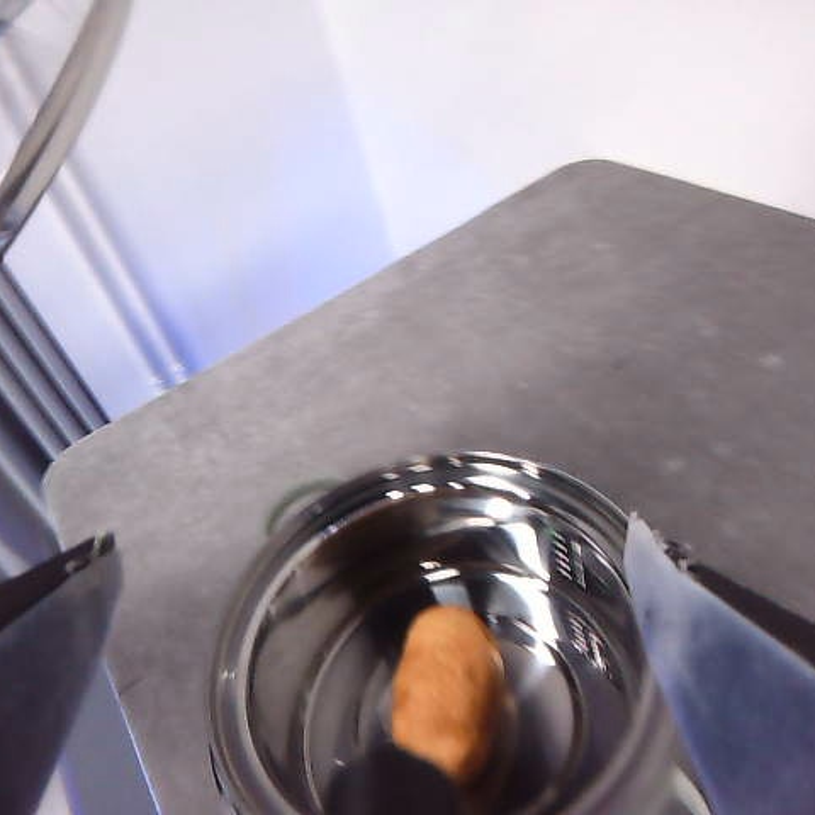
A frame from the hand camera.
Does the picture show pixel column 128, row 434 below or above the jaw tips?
Above.
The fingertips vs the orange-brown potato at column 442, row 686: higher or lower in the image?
Higher.
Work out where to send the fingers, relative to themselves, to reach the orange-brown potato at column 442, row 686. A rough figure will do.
3 cm to the right / 20 cm down / 20 cm forward.
